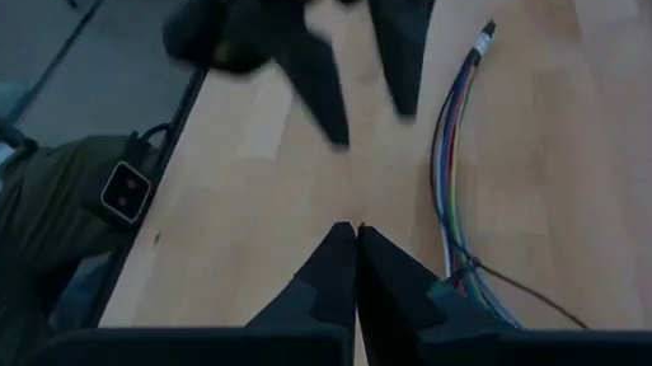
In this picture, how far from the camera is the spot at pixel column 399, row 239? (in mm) Around 302 mm
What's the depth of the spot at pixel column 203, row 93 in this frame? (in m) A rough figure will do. Around 0.45 m
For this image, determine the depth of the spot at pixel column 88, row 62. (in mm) Around 2004 mm
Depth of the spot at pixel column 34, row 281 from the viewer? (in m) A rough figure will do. Around 0.78 m
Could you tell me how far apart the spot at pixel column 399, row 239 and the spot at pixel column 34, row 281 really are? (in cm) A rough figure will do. Around 80 cm
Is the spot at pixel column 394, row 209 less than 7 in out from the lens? Nope
